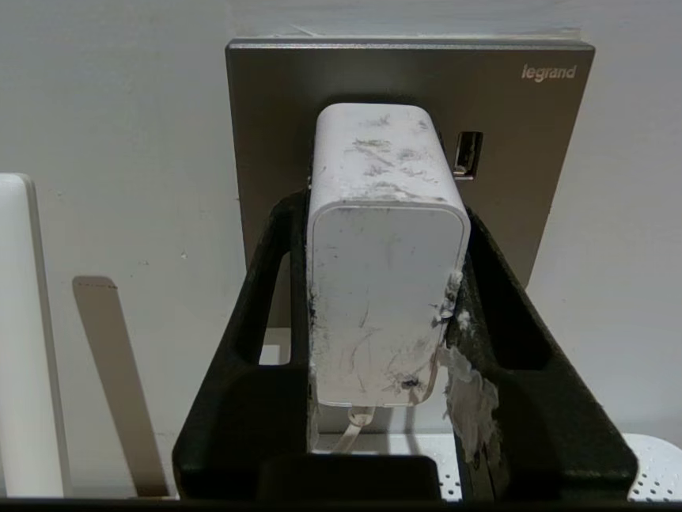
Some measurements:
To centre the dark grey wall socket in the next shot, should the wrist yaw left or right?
right
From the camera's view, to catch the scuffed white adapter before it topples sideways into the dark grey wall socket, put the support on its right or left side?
right
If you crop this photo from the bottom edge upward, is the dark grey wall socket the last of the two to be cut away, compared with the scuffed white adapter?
yes
